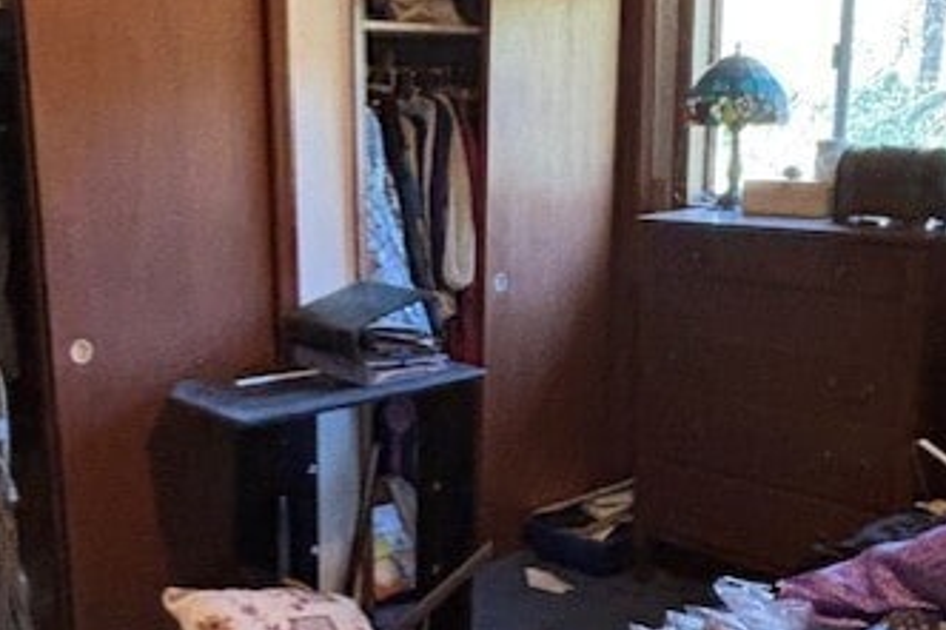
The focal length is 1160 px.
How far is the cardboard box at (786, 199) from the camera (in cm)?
324.0
